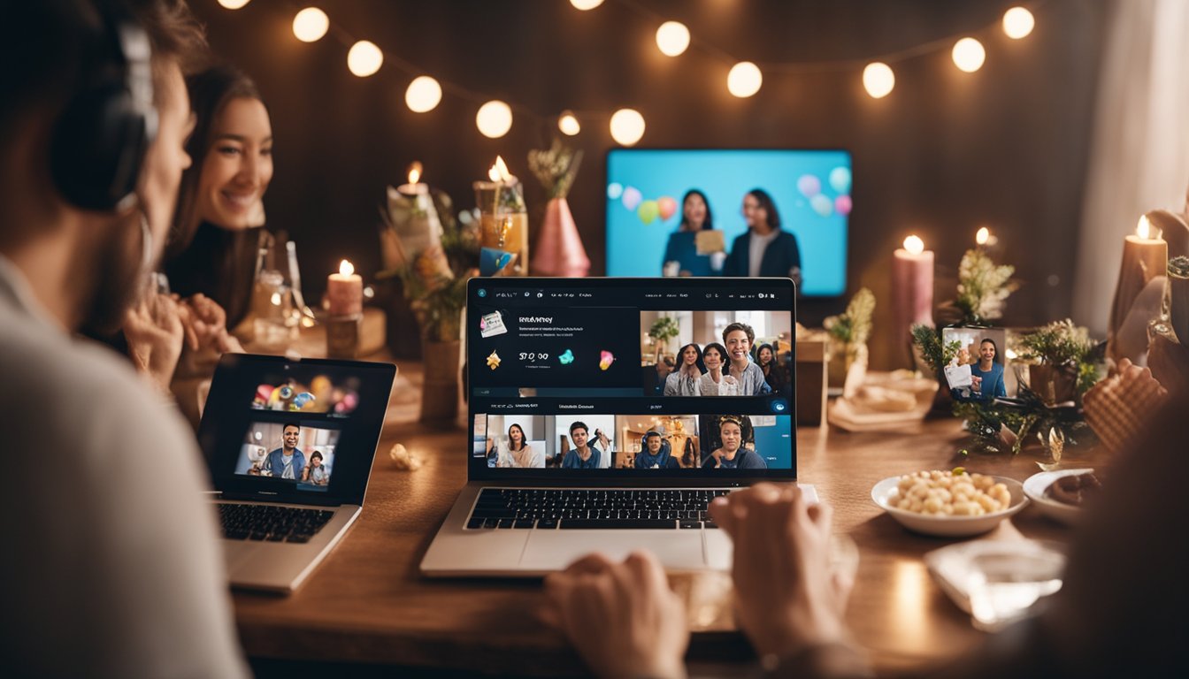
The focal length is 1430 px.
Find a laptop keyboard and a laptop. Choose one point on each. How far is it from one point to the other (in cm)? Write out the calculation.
Laptop keyboard: at (592, 509), depth: about 127.1 cm
Laptop: at (614, 420), depth: about 133.8 cm
Offset across the image: about 7.8 cm
Depth offset = 133.8 - 127.1 = 6.7 cm
Straight-line distance = sqrt(offset across the image^2 + depth offset^2) = sqrt(7.8^2 + 6.7^2) = 10.3 cm
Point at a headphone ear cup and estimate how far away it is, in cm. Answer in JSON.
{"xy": [100, 148], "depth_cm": 90.0}
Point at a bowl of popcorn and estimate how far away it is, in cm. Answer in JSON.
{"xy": [949, 500], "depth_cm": 123.7}
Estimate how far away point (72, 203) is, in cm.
91.2
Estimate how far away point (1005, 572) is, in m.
1.11
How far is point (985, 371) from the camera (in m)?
1.47
